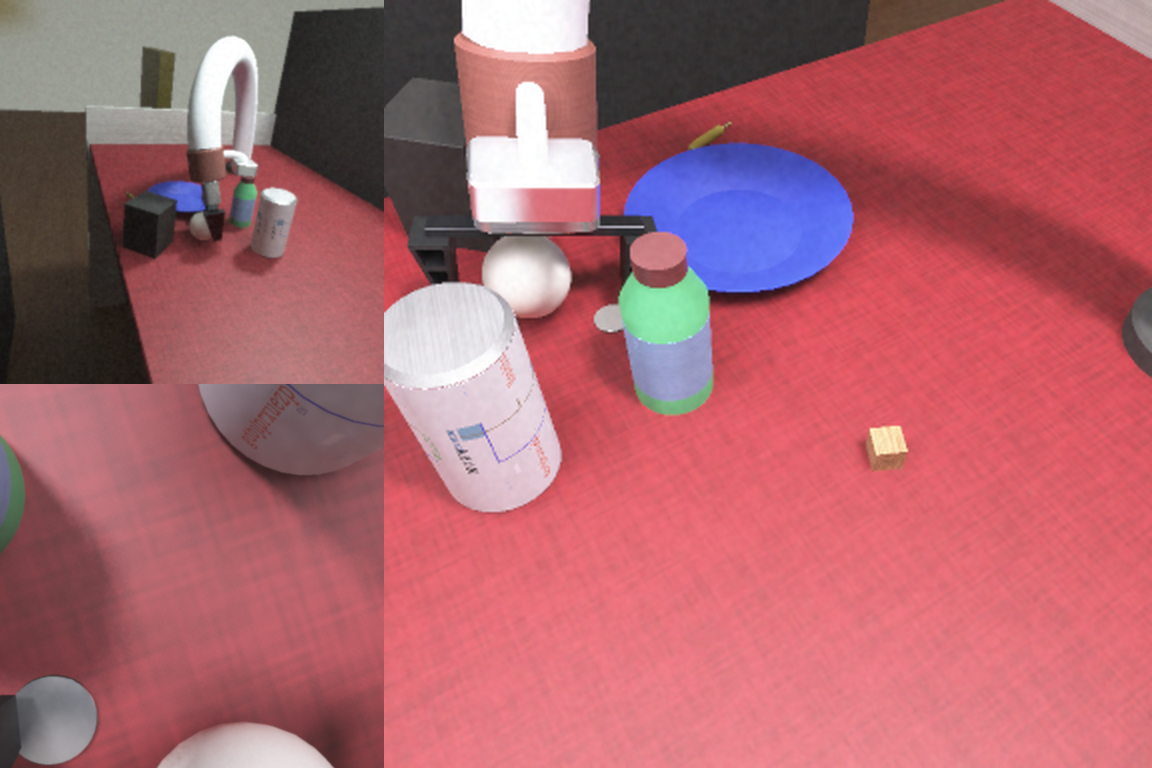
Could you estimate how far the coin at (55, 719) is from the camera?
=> ~5.1 inches.
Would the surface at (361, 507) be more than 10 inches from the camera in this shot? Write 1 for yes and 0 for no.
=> 0
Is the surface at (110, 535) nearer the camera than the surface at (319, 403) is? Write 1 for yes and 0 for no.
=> 0
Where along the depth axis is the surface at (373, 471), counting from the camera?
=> ~5.6 inches.
